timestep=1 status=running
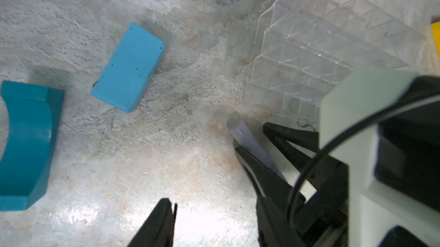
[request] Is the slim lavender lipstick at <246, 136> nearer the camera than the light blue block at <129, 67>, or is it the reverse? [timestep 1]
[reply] light blue block
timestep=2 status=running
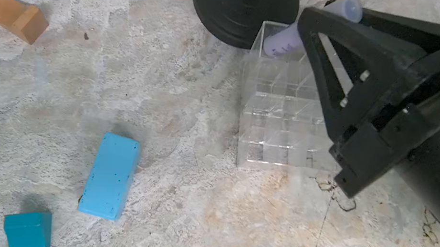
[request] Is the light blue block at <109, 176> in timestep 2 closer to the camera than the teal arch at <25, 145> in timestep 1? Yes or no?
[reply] no
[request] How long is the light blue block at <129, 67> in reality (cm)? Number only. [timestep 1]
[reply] 5.7
